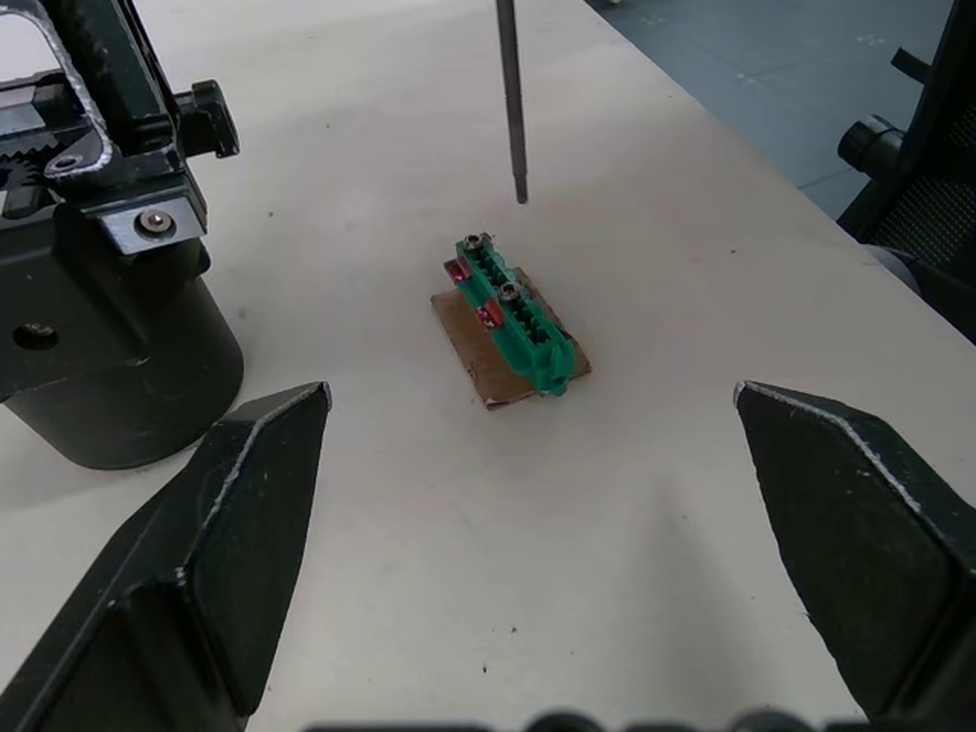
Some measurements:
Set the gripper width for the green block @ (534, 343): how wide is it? The width across the green block @ (534, 343) works out to 1.3 centimeters.
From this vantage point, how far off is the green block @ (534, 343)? Measured from the camera, the green block @ (534, 343) is 14.1 centimeters away.
